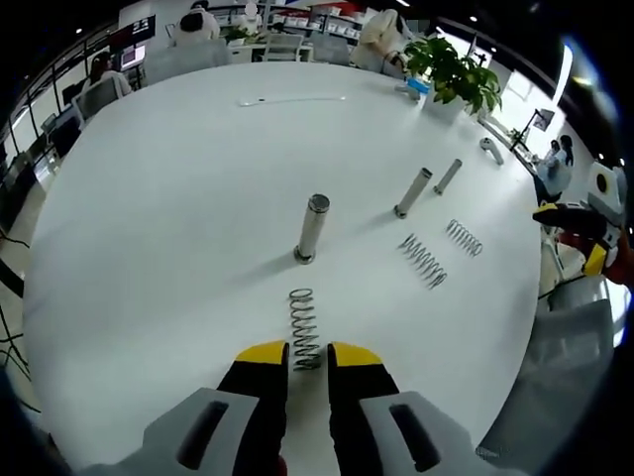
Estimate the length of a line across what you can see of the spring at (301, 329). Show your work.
True size ~ 1.6 cm
Edges: (291, 330), (316, 328)
Apparent size = sqrt((316 - 291)**2 + (330 - 328)**2) = 25 px
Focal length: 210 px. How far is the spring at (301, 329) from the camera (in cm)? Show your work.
Depth = focal length * true size / apparent size = 210 * 1.6 / 25 = 13.4 cm
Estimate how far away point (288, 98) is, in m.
0.343
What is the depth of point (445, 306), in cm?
15.3
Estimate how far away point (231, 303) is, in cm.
13.0
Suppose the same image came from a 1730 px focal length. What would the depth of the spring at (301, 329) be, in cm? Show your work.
Depth = focal length * true size / apparent size = 1730 * 1.6 / 25 = 110.7 cm
